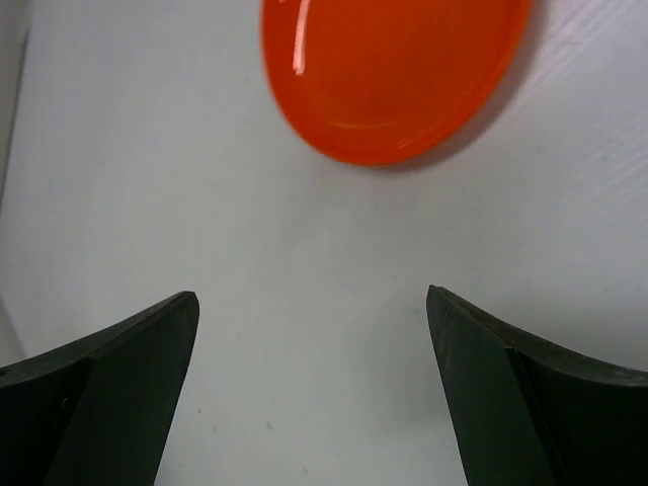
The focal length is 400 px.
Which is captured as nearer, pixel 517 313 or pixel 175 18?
pixel 517 313

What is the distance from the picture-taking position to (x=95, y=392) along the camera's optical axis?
3.29 inches

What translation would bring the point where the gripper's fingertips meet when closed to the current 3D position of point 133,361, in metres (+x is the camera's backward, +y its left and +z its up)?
(0.050, 0.043, -0.010)

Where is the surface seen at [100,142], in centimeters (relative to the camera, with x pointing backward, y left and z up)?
(-43.4, 24.6, 11.3)

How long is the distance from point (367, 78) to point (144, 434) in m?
0.193

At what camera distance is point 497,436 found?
0.293 feet

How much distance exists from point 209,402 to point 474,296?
0.300 m

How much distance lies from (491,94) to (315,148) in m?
0.098

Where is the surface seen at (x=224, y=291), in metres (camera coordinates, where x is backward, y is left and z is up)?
(-0.345, 0.088, -0.039)

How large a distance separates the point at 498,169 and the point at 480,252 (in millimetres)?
42

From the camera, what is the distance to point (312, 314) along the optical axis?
0.286m

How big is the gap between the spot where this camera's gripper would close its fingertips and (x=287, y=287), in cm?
14.9

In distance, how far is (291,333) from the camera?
303mm

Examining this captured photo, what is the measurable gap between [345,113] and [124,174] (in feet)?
0.950

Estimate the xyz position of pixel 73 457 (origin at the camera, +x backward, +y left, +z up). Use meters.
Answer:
(-0.076, 0.049, -0.041)

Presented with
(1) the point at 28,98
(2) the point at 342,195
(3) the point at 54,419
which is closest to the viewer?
(3) the point at 54,419

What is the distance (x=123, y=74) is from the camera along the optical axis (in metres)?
0.380

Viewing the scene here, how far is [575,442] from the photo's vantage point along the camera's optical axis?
6.1cm

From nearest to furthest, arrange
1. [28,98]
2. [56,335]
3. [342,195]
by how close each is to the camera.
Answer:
1. [342,195]
2. [28,98]
3. [56,335]

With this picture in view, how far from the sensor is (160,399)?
0.376 feet

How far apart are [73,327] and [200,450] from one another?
320mm

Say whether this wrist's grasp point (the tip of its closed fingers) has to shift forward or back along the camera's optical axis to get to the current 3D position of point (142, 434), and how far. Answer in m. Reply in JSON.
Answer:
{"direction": "back", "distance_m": 0.046}

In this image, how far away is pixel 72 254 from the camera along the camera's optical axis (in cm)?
54.9

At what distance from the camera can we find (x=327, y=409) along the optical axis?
0.968ft

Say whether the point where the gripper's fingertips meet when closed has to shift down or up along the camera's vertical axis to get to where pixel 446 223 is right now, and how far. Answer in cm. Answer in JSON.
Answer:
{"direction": "up", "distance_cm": 3.1}

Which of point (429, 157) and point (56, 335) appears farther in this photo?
point (56, 335)
